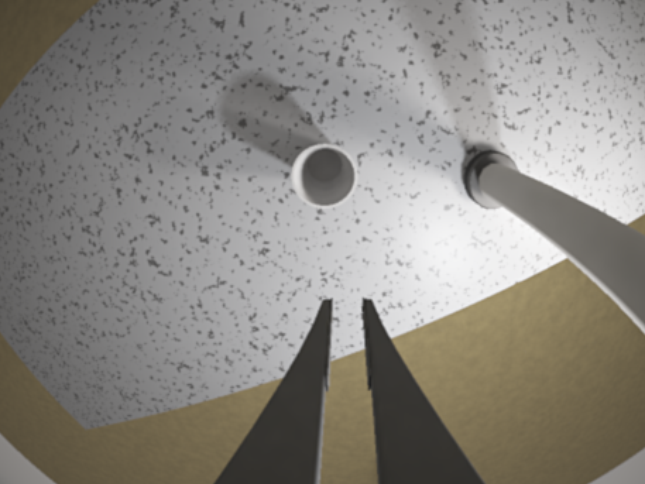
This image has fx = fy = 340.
Q: does point (x=223, y=69) sit closer to the lens than point (x=438, y=253) does
A) No
B) Yes
A: B)
Q: Taking depth into account, what's the distance between point (x=277, y=14) and point (x=223, y=69)?
A) 5.3 cm
B) 10.6 cm
A: B)
Q: For this image, determine the depth of the cup seen at (x=323, y=175).
A) 78.9 cm
B) 130.1 cm
C) 214.6 cm
D) 47.9 cm
A: D)
